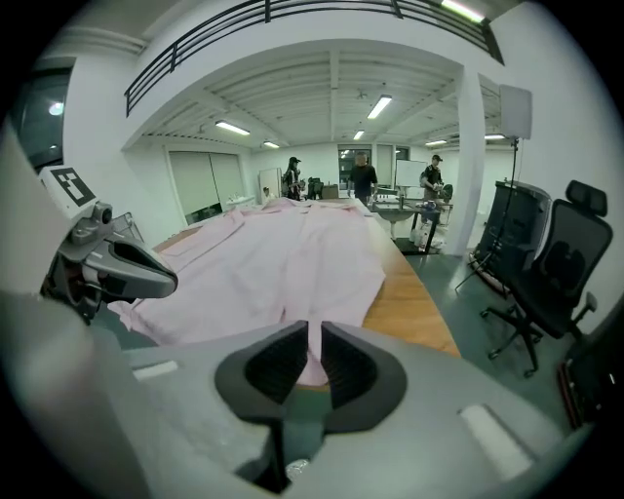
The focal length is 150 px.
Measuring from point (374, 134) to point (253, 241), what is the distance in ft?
22.009

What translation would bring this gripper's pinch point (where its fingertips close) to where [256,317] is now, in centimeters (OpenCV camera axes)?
(-6.6, 3.5, 6.8)

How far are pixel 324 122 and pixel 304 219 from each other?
4862mm

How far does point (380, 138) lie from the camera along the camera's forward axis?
16.143 ft

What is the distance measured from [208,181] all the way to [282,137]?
3.075 metres

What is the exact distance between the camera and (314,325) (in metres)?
0.164

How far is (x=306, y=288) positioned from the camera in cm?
21.9

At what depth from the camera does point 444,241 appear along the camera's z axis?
1.612 m

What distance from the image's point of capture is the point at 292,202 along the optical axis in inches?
33.14

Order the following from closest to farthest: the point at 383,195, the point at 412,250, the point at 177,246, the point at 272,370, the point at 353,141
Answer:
the point at 272,370 → the point at 177,246 → the point at 412,250 → the point at 383,195 → the point at 353,141

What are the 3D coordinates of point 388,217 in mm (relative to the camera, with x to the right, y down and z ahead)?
(849, -363, 1530)

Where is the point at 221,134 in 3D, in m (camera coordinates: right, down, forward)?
(-2.796, -3.532, 3.384)

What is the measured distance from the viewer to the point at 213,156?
400.5 cm

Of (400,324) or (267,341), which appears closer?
(267,341)

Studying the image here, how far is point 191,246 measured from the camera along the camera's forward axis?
0.425m

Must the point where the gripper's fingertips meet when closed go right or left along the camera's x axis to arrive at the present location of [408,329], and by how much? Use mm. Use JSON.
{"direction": "right", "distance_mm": 121}

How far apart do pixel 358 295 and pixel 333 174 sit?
6.729 meters

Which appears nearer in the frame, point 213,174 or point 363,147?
point 213,174

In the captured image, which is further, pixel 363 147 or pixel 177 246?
pixel 363 147

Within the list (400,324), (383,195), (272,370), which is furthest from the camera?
(383,195)

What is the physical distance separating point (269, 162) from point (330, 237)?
7.164 meters

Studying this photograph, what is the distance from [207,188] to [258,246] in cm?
527.9

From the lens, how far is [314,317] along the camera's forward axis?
0.175 metres

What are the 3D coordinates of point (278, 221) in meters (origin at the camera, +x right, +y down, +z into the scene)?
(-0.137, -0.112, 0.567)

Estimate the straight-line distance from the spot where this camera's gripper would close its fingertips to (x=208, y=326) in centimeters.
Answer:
15.3

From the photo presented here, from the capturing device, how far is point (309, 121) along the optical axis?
11.474 feet

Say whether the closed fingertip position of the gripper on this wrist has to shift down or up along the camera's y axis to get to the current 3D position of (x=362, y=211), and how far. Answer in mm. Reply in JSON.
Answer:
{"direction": "up", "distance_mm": 225}
